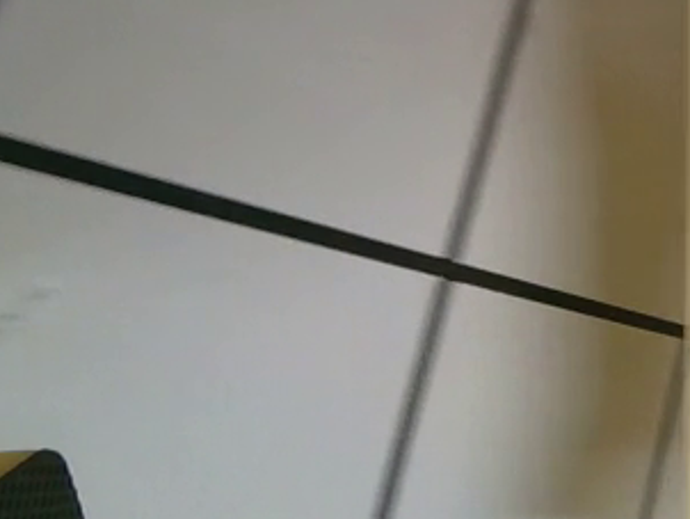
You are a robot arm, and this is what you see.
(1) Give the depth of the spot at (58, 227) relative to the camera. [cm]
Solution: 14.1 centimeters
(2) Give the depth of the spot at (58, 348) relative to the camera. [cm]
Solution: 14.5 centimeters
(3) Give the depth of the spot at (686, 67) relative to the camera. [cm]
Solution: 22.9 centimeters
